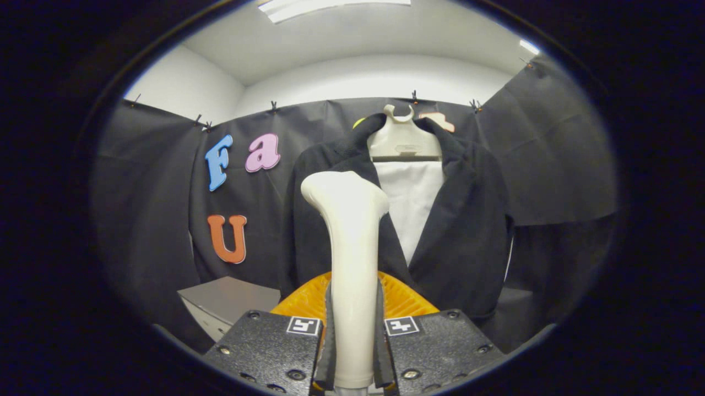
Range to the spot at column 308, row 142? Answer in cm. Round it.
Roughly 76 cm.
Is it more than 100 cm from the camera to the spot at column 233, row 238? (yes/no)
No.
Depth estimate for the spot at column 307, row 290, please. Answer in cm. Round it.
Roughly 10 cm.
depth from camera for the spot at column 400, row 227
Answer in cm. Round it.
Roughly 25 cm.
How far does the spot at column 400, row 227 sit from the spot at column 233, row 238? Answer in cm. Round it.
Roughly 85 cm.
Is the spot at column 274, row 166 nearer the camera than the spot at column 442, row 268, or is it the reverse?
The spot at column 442, row 268.
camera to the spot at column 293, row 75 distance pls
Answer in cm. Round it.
Roughly 102 cm.
